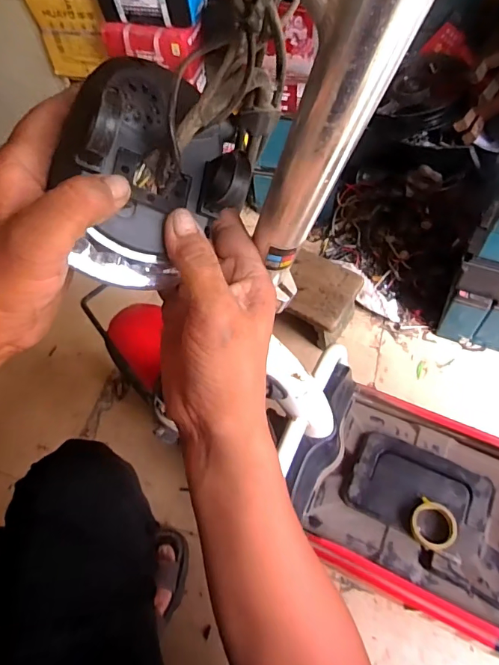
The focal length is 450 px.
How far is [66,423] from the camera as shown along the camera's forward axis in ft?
3.38

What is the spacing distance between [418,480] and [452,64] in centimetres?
97.6

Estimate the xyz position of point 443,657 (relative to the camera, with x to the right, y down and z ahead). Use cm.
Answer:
(33.6, 56.1, 80.2)

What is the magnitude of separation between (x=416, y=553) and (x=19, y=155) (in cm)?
64.0

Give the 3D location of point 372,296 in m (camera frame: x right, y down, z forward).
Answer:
(0.302, -0.089, 1.103)

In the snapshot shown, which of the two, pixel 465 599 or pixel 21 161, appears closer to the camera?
pixel 21 161

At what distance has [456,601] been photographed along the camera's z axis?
1.962 ft

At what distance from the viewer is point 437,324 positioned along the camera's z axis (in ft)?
3.66

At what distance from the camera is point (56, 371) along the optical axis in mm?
1117

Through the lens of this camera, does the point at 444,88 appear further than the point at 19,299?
Yes

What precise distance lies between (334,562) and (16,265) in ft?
1.93

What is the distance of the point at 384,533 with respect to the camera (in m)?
0.63

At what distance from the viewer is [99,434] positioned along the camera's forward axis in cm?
102.6

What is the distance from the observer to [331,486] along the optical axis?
26.30 inches

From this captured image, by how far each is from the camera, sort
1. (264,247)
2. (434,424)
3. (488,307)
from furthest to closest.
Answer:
1. (488,307)
2. (434,424)
3. (264,247)

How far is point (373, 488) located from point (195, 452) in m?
0.44

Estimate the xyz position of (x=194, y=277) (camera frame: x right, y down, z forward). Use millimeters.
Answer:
(-31, -31, 258)

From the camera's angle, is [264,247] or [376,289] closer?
[264,247]

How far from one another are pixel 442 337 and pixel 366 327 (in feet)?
0.60

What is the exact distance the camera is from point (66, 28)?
3.397ft

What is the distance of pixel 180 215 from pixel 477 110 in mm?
1117

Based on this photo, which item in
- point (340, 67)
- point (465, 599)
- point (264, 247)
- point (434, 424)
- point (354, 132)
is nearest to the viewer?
point (340, 67)

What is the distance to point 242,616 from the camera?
0.31 metres
